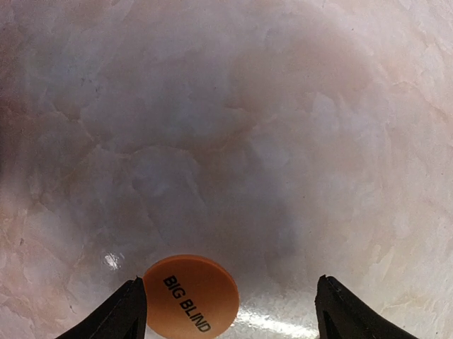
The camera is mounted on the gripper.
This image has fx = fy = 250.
the orange button located at x=192, y=296 horizontal offset from tool tip (inches): 0.7 left
